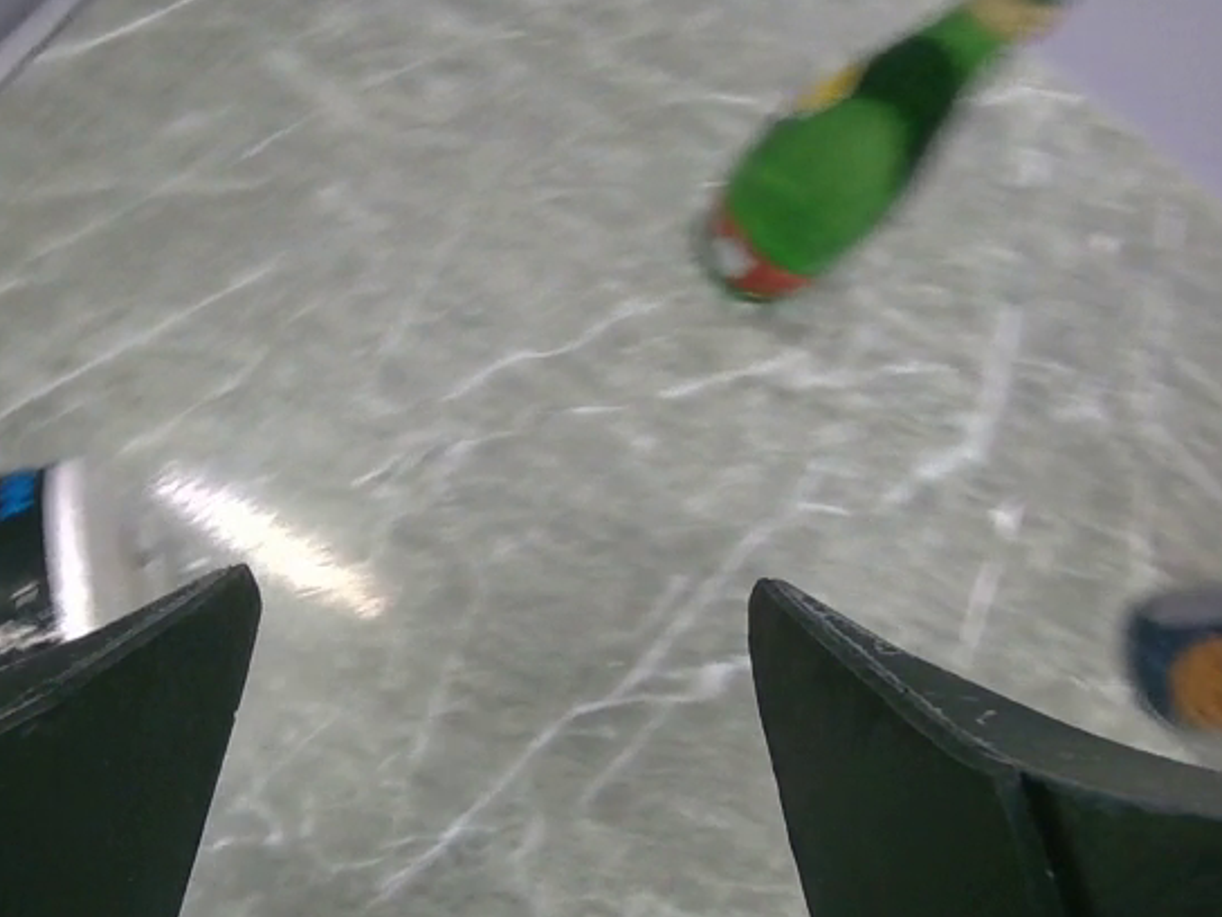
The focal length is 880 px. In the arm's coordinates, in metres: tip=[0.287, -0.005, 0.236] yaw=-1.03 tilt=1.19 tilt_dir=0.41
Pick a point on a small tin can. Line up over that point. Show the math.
Small tin can: at (1189, 637)
Where the gripper would land: (349, 682)
Offset right in the picture ≈ 0.390 m
Offset up in the picture ≈ 0.030 m
Picture right, in the arm's axes = (cos(yaw), sin(yaw)) = (cos(-1.03), sin(-1.03)) = (0.515, -0.857)
Picture up, in the arm's axes = (-sin(yaw), cos(yaw)) = (0.857, 0.515)
Move = offset right * picture right + offset up * picture up = 0.390 * (0.515, -0.857) + 0.030 * (0.857, 0.515) = (0.227, -0.319) m
Goal = tip + move = (0.287, -0.005) + (0.227, -0.319) = (0.514, -0.324) m
Distance to move = sqrt(0.227^2 + (-0.319)^2) = 0.392 m
Already lined up (within 0.02 m)? 0.392 >= 0.02, so no
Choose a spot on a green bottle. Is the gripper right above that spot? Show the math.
Green bottle: at (823, 176)
Where the gripper would land: (349, 682)
Offset right in the picture ≈ 0.162 m
Offset up in the picture ≈ 0.198 m
Picture right, in the arm's axes = (cos(yaw), sin(yaw)) = (cos(-1.03), sin(-1.03)) = (0.515, -0.857)
Picture up, in the arm's axes = (-sin(yaw), cos(yaw)) = (0.857, 0.515)
Move = offset right * picture right + offset up * picture up = 0.162 * (0.515, -0.857) + 0.198 * (0.857, 0.515) = (0.253, -0.037) m
Goal = tip + move = (0.287, -0.005) + (0.253, -0.037) = (0.540, -0.042) m
Distance to move = sqrt(0.253^2 + (-0.037)^2) = 0.256 m
Lined up (within 0.02 m)? 0.256 >= 0.02, so no
